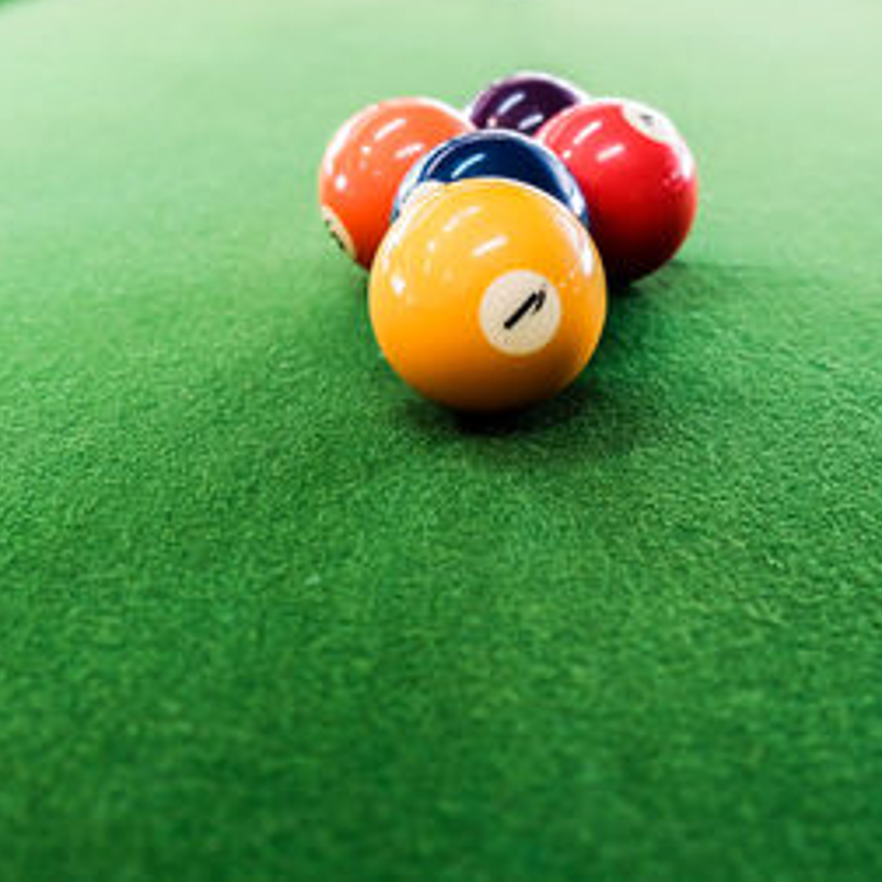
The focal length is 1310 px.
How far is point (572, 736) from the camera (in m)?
0.244
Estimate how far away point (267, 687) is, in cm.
25.5
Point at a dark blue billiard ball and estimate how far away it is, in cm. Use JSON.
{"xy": [491, 166], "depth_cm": 36.9}
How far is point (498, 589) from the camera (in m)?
0.280
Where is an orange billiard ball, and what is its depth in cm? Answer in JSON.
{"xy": [488, 295], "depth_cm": 32.2}
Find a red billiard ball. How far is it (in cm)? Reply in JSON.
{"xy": [628, 180], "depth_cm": 40.1}
